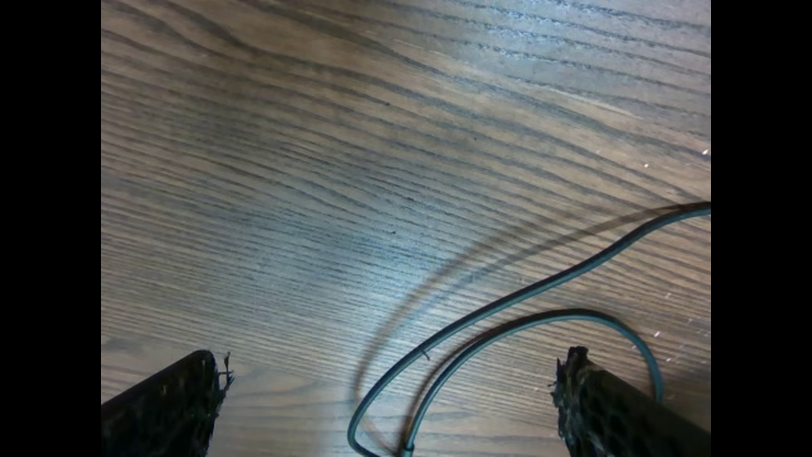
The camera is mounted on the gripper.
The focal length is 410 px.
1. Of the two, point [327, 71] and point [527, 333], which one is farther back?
point [527, 333]
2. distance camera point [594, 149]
14.5 cm
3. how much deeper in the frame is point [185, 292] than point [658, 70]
4.8 cm
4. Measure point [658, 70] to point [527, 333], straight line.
11.6 cm
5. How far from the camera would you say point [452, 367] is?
20.1 cm
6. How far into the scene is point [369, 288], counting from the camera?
17.7 cm
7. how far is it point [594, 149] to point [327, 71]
9.5 cm
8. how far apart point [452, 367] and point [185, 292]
12.8 cm
